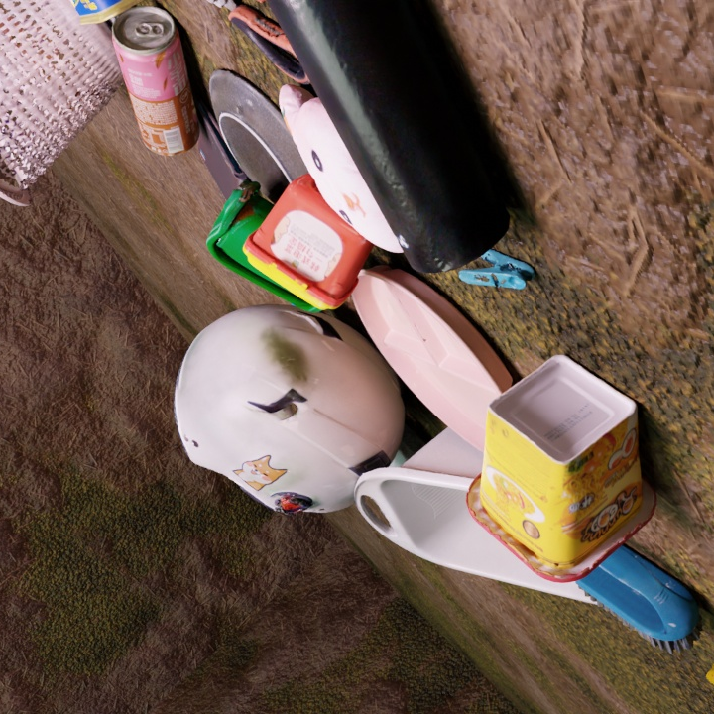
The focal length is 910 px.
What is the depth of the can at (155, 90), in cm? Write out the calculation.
Edge pixels: (136, 6), (176, 154)
Actual size ≈ 14.5 cm
Size in pixels = √((176 − 136)² + (154 − 6)²) = 153 px
Depth = focal length × actual size / size in pixels = 910 × 14.5 / 153 = 86.2 cm
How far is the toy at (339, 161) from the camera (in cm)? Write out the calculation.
Edge pixels: (287, 85), (378, 247)
Actual size ≈ 13.3 cm
Size in pixels = √((378 − 287)² + (247 − 85)²) = 186 px
Depth = focal length × actual size / size in pixels = 910 × 13.3 / 186 = 65.1 cm
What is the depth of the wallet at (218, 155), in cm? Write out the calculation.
Edge pixels: (196, 103), (241, 183)
Actual size ≈ 9.7 cm
Size in pixels = √((241 − 196)² + (183 − 103)²) = 92 px
Depth = focal length × actual size / size in pixels = 910 × 9.7 / 92 = 95.9 cm
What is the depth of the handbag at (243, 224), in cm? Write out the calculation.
Edge pixels: (245, 179), (306, 311)
Actual size ≈ 13.3 cm
Size in pixels = √((306 − 245)² + (311 − 179)²) = 145 px
Depth = focal length × actual size / size in pixels = 910 × 13.3 / 145 = 83.5 cm
